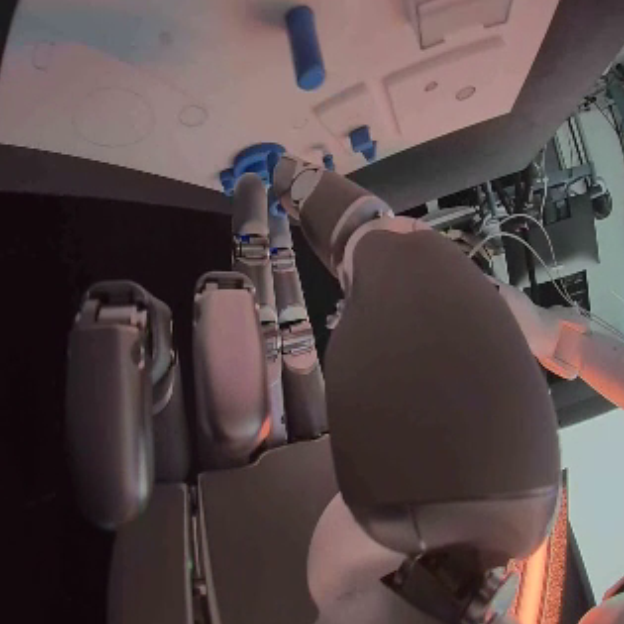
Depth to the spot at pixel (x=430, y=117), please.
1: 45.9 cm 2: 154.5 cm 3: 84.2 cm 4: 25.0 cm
4

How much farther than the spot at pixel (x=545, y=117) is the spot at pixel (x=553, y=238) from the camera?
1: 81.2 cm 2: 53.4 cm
1

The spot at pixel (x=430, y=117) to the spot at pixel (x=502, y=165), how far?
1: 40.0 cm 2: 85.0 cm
1

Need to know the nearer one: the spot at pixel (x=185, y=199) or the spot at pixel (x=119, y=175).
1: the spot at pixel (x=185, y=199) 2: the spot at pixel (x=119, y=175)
2

